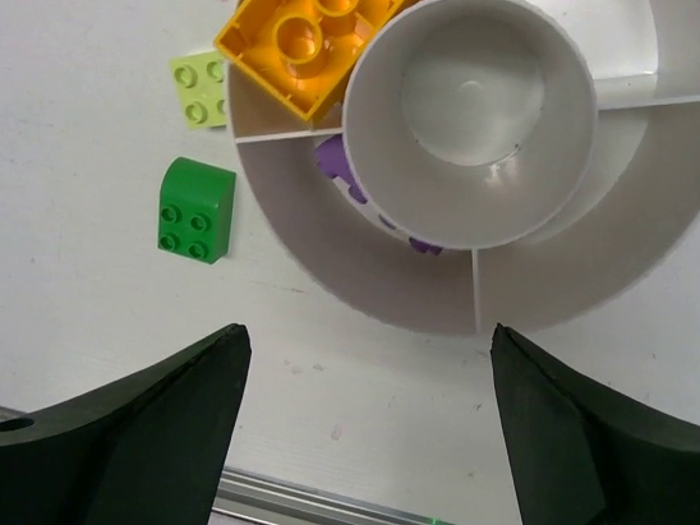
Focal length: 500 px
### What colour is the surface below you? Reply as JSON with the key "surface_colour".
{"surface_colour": "white"}

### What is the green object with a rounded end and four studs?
A toy building brick

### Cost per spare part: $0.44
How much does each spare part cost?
Each spare part costs $0.44.

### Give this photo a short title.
Toy bricks and divided container

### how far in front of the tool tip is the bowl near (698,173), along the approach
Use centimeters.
About 3.8 cm

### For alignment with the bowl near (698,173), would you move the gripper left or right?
Right

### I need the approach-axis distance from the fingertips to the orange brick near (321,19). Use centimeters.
About 5.7 cm

